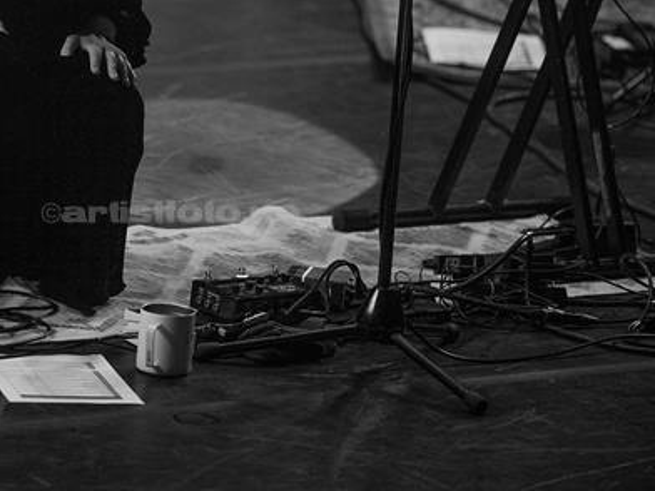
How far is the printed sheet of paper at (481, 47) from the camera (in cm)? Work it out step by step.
Endpoints: (421, 40), (545, 52)
Actual span ≈ 22.2 cm
Apparent span = √((545 − 421)² + (52 − 40)²) = 125 px
Focal length ≈ 9980 px
Depth = focal length × actual span / apparent span = 9980 × 22.2 / 125 = 1772.4 cm
